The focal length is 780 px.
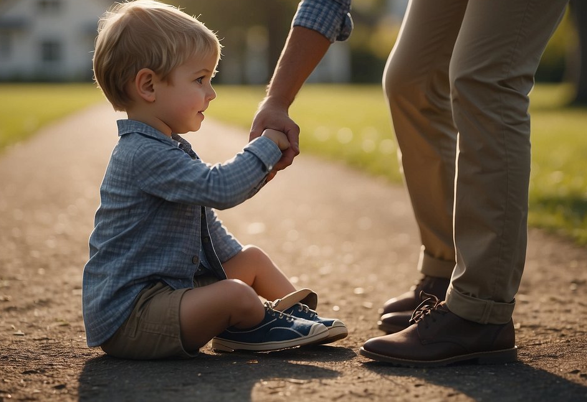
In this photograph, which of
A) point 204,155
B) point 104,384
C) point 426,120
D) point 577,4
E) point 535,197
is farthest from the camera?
point 577,4

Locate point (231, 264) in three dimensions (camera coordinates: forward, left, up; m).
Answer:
(2.85, 0.22, -0.23)

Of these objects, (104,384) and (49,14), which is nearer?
(104,384)

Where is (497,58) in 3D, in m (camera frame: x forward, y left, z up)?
(2.42, -0.64, 0.45)

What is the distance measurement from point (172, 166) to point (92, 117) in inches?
577

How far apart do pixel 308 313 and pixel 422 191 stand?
726mm

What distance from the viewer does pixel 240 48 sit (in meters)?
53.4

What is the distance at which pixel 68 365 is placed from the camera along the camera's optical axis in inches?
97.2

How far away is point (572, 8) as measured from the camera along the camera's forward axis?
1978cm

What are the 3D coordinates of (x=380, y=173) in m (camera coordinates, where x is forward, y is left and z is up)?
(7.83, -0.87, 0.27)

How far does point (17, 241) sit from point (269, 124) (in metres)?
2.66

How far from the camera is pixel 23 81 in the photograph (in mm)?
51900

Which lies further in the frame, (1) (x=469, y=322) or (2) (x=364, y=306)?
(2) (x=364, y=306)

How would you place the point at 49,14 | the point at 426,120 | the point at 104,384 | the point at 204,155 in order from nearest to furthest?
the point at 104,384, the point at 426,120, the point at 204,155, the point at 49,14

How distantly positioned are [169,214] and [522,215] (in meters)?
1.12

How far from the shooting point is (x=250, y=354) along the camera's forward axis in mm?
2633

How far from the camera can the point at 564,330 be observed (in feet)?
9.51

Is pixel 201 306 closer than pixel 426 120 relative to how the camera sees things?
Yes

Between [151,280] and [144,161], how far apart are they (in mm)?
390

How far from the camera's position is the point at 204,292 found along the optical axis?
2458mm

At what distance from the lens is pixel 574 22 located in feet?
64.6

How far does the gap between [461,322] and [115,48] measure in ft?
4.58

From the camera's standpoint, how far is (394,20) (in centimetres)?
6307
